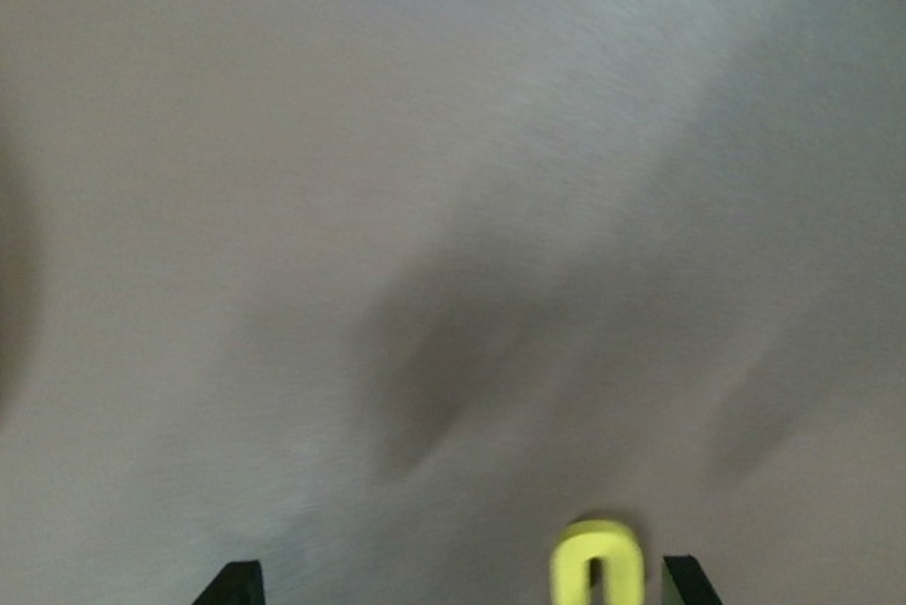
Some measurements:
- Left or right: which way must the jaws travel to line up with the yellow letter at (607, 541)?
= right
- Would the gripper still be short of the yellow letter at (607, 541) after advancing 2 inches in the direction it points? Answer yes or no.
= No.
